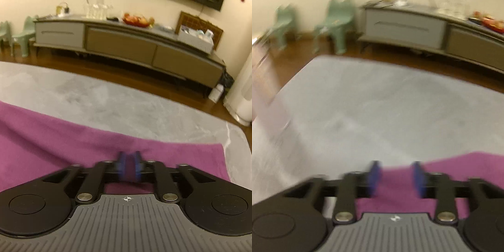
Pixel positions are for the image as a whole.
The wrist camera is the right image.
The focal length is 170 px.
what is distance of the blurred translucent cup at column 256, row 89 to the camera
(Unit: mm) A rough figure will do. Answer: 224
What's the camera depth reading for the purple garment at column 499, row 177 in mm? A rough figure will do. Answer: 217
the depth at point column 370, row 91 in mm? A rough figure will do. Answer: 365
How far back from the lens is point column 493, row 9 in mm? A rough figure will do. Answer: 1037
